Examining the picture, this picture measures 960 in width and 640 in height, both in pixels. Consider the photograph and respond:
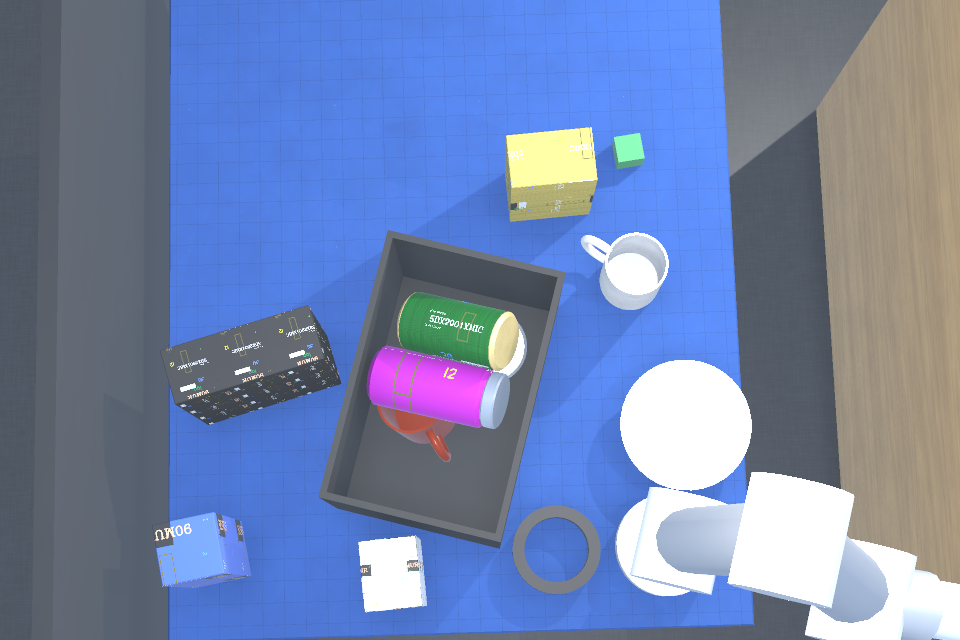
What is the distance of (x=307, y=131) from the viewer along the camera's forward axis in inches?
81.05

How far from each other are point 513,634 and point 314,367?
3.606 feet

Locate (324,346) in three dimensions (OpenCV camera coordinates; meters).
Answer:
(-0.177, 0.030, 1.881)

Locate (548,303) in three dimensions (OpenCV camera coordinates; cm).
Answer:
(8.1, -2.0, 196.6)

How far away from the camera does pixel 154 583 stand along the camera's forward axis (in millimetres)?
2058

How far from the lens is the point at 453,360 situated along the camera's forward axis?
181.7 centimetres

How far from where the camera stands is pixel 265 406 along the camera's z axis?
6.542ft

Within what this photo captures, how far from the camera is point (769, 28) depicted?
2.968 meters

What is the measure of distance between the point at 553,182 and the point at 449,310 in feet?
0.650

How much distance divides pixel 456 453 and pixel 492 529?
0.100m

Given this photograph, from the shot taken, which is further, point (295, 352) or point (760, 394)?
point (760, 394)

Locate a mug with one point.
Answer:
(629, 268)

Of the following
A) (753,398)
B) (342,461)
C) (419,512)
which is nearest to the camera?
(342,461)

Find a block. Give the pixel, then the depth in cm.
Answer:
[628, 151], 201.8 cm

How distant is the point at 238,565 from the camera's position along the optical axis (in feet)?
6.170

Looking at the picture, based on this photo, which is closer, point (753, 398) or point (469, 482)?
point (469, 482)

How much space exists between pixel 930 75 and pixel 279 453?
98.9cm

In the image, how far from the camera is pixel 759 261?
9.505 feet

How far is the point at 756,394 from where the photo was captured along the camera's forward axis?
9.376 feet
